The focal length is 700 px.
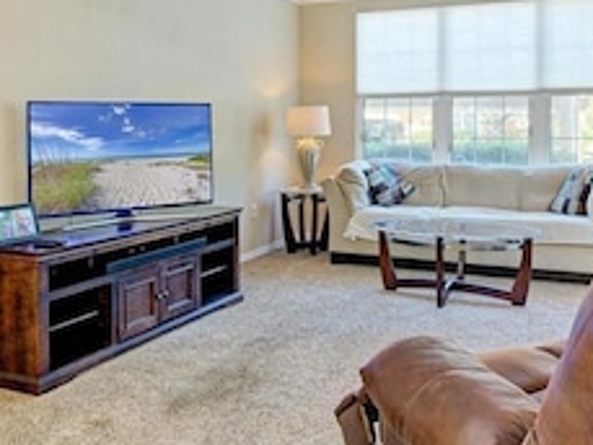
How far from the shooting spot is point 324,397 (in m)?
3.17

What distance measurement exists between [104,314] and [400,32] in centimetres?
425

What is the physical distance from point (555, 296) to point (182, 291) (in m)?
2.55

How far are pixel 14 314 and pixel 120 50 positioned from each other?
6.28ft

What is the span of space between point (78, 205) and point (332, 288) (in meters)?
2.00

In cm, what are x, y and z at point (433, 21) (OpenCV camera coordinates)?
(134, -196, 650)

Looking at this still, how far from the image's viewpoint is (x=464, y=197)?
6059 millimetres

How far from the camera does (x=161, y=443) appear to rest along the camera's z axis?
9.06 feet

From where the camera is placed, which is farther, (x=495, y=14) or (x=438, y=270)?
(x=495, y=14)

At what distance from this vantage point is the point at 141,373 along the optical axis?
348cm

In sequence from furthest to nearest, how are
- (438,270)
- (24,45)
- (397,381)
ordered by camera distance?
(438,270), (24,45), (397,381)

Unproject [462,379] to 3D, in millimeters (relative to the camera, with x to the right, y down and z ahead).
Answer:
(379, 343, 1633)

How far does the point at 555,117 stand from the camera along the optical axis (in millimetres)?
6174

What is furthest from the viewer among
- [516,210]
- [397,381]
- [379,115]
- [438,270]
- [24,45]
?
[379,115]

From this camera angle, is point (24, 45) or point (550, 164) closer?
point (24, 45)

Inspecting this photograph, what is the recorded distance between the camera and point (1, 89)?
3.59 metres

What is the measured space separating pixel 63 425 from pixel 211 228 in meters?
1.84

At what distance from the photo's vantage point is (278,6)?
6.53 metres

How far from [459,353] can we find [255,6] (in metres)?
4.91

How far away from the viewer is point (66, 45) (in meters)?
3.98

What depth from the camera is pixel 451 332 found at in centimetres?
410

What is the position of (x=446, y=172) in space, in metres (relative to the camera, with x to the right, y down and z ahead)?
(1.34, -0.48, 6.13)

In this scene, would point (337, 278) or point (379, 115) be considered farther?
point (379, 115)
